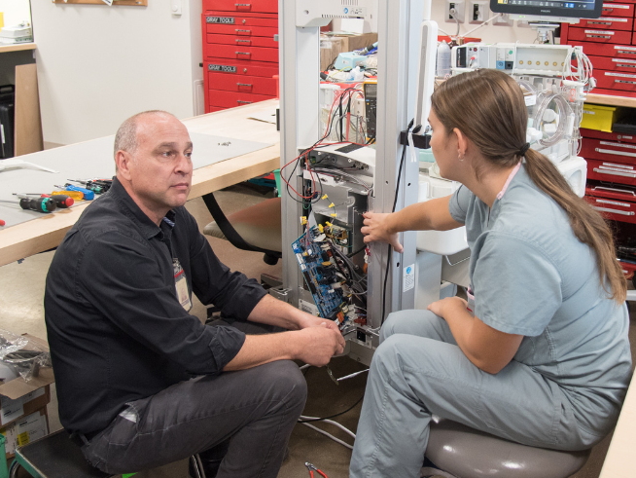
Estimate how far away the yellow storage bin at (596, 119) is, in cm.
323.0
